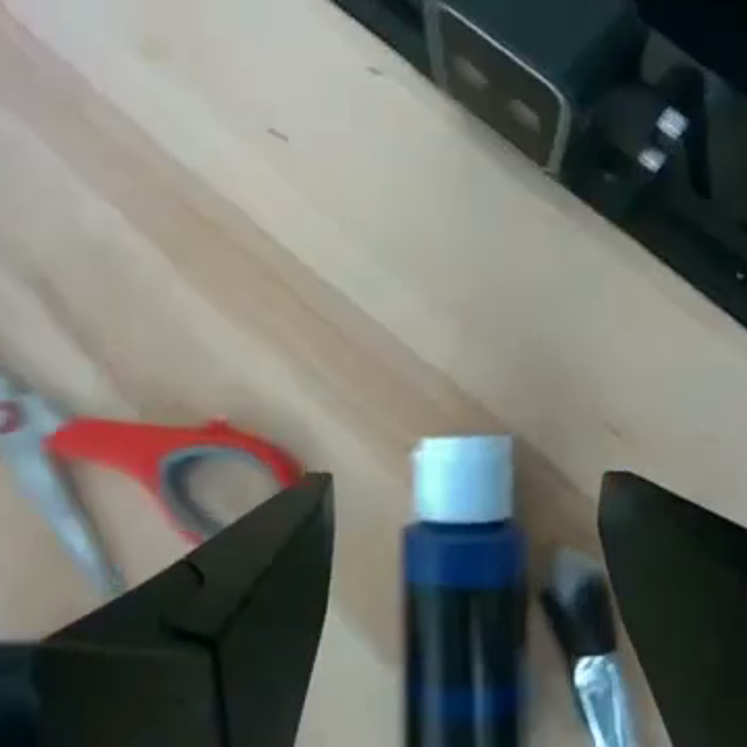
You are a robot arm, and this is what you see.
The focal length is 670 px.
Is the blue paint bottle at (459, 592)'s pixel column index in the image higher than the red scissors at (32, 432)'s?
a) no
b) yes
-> b
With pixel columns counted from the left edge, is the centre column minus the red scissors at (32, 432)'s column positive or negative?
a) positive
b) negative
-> a
